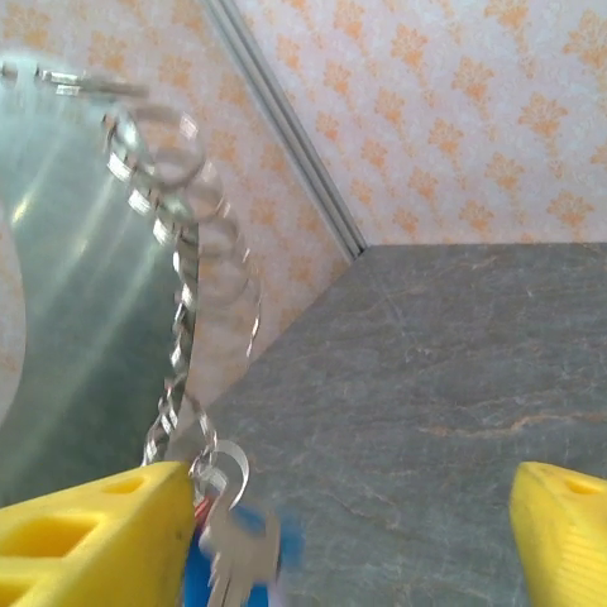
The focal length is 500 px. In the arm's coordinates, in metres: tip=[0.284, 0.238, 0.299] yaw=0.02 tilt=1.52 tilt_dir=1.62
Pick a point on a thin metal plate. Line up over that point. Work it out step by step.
Thin metal plate: at (100, 281)
Going straight down, the gripper lands: below the picture
Gap right in the picture ~ -0.063 m
Gap up in the picture ~ 0.066 m
Picture right, in the arm's axes = (cos(yaw), sin(yaw)) = (cos(0.02), sin(0.02)) = (1.000, 0.020)
Picture up, in the arm's axes = (-sin(yaw), cos(yaw)) = (-0.020, 1.000)
Move = gap right * picture right + gap up * picture up = -0.063 * (1.000, 0.020) + 0.066 * (-0.020, 1.000) = (-0.064, 0.065) m
Target = tip + move = (0.284, 0.238) + (-0.064, 0.065) = (0.220, 0.303) m
Distance to move = sqrt((-0.064)**2 + 0.065**2) = 0.091 m
Lined up before moving (within 0.02 m)? 0.091 >= 0.02, so no
